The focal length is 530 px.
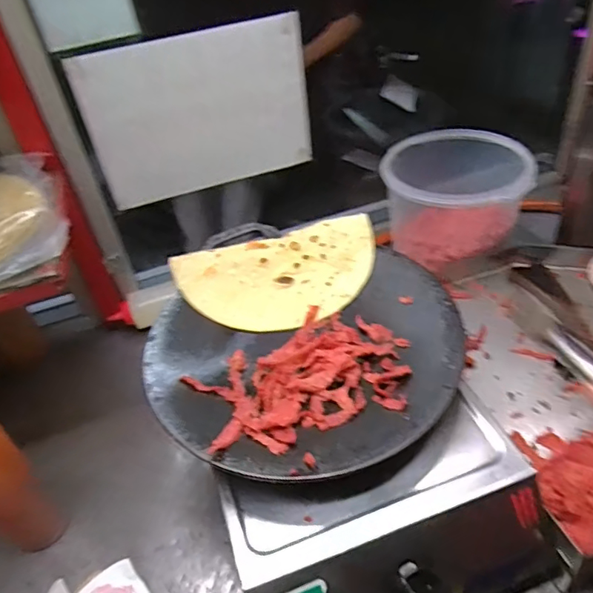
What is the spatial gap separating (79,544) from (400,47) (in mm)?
1631

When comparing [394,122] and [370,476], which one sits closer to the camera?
[370,476]

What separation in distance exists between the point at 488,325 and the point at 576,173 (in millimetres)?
239

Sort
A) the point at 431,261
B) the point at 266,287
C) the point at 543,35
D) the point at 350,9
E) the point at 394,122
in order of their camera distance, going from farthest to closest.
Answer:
the point at 394,122
the point at 350,9
the point at 543,35
the point at 431,261
the point at 266,287

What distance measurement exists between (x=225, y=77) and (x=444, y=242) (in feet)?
1.393

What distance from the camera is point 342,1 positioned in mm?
1596

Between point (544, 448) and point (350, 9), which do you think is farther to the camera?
point (350, 9)

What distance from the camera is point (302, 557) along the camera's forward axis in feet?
1.465

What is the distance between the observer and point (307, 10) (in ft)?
5.283

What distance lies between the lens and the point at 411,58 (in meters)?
1.627

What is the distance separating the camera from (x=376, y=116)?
1.810 m

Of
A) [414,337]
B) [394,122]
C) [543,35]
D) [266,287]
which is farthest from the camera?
[394,122]

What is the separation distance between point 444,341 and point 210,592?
1.168ft

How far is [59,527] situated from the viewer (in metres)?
0.612

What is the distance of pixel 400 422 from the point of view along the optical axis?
48.7cm

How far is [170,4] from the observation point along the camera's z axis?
5.286 feet

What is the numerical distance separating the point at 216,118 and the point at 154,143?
95mm

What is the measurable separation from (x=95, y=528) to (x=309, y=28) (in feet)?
5.002

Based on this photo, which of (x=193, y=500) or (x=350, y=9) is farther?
(x=350, y=9)

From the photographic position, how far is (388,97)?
1774mm

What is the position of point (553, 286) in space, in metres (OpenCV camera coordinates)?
(0.372, -0.015, 0.767)

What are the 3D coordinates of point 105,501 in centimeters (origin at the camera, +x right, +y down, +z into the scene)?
(-22.8, 24.5, 63.3)

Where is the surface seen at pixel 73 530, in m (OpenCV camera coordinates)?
(-0.257, 0.270, 0.610)
